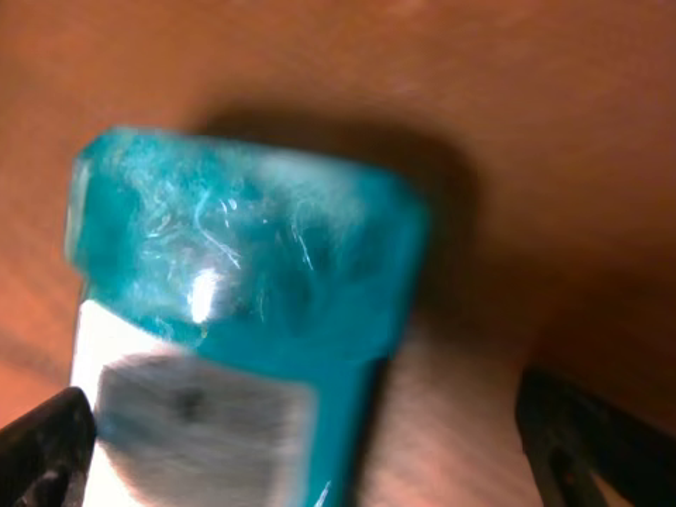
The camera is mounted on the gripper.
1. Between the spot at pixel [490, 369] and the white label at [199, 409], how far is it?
About 2.4 in.
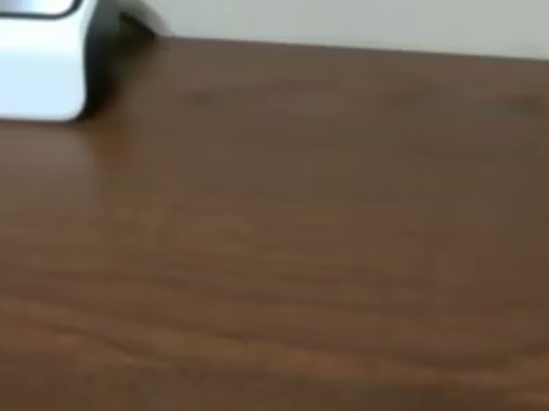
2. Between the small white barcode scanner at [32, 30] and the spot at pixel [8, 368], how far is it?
About 9.1 in.
